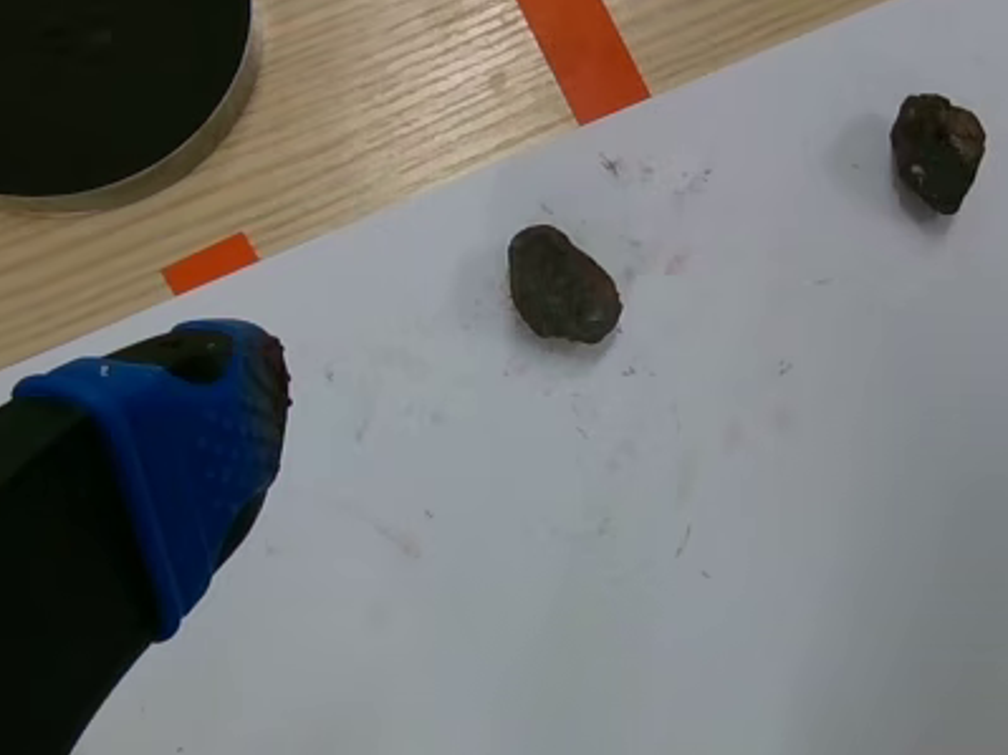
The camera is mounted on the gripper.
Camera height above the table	22.7 cm
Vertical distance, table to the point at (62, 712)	13.7 cm
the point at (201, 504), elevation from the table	12.5 cm
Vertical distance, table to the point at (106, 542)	13.6 cm
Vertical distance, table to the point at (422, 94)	0.0 cm
